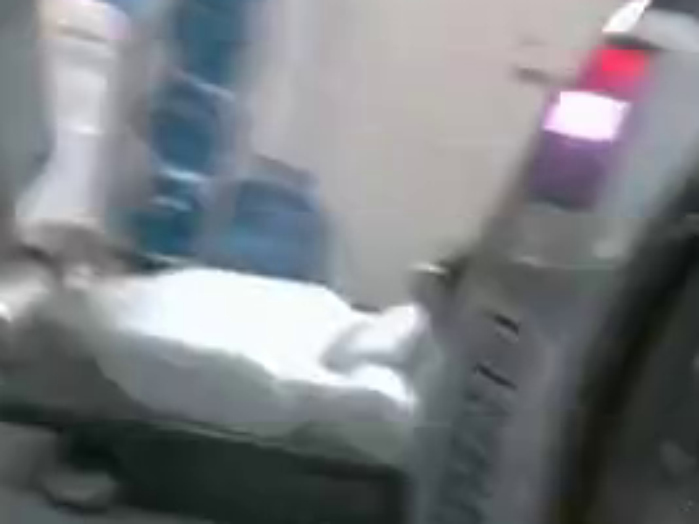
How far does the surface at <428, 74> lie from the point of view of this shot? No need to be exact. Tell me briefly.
The z-distance from the camera to the surface at <428, 74> is 3.4 m.
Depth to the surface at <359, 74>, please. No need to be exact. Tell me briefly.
In camera coordinates, the surface at <359, 74> has a depth of 3.4 m.
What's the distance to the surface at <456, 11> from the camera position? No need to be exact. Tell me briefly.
Seen from the camera, the surface at <456, 11> lies at a depth of 3.3 m.
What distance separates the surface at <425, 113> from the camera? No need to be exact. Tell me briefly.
The surface at <425, 113> appears at a camera distance of 3.4 m.
